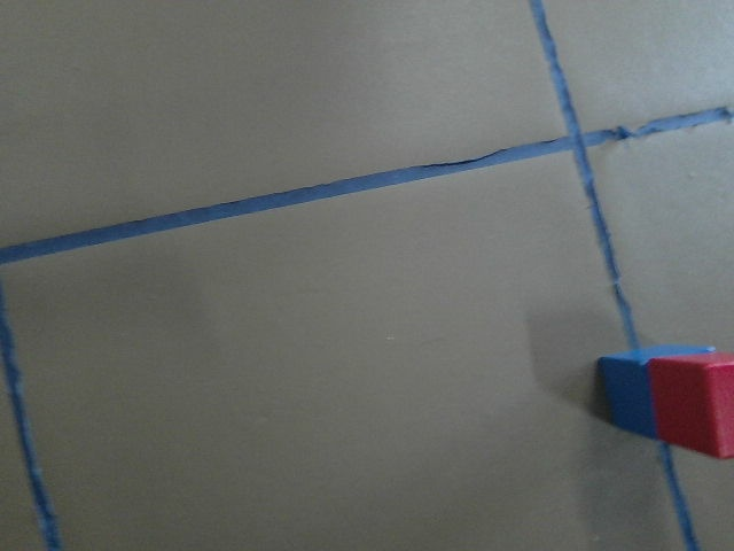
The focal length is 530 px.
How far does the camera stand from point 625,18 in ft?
1.28

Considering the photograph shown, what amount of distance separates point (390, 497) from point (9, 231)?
285 millimetres

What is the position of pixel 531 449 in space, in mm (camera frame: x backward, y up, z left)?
(-354, -113, -109)

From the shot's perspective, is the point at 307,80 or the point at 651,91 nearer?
the point at 307,80

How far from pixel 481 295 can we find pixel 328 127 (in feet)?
0.49

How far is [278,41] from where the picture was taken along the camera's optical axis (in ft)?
1.15

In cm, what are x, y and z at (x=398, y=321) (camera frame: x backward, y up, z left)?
(-34.9, -2.8, -2.0)

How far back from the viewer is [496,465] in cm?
35.0

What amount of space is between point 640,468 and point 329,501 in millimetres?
212

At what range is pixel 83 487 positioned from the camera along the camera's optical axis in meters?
0.32

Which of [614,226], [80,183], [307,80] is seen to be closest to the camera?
[80,183]

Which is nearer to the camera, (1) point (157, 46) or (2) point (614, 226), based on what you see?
(1) point (157, 46)

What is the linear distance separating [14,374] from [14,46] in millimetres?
201

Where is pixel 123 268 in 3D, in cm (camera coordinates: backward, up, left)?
(-32.8, 0.7, 15.0)

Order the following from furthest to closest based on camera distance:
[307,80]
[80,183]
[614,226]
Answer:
[614,226] → [307,80] → [80,183]

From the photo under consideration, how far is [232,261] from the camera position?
1.106 ft

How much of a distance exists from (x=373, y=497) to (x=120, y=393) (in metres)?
0.17

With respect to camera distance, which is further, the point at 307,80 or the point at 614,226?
the point at 614,226

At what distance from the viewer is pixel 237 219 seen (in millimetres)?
339

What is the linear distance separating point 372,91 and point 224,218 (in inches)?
5.12

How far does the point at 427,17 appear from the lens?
36.8 cm

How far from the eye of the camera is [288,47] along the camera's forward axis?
1.154 feet

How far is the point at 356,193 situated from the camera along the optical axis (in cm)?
35.1
